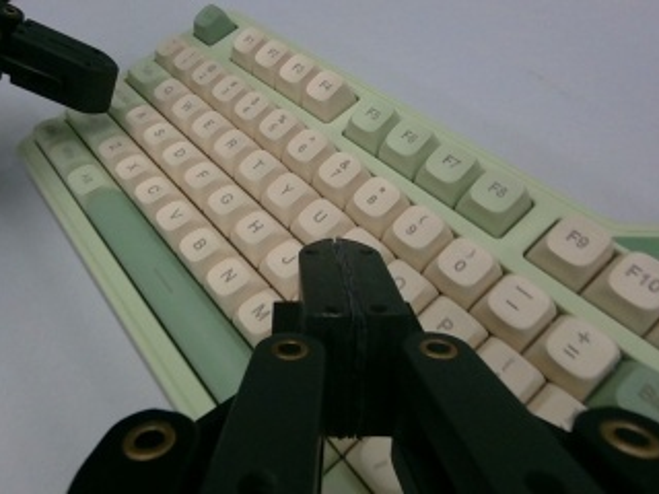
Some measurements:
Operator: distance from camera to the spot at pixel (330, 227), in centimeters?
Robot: 15.6 cm.
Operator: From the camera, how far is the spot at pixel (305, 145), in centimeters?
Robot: 17.6 cm.
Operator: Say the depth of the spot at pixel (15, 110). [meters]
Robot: 0.274 m.
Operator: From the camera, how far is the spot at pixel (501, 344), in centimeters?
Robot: 12.8 cm.
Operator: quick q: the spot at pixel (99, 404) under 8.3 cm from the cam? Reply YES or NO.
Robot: NO.
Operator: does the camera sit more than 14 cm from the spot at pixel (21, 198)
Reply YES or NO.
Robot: YES.
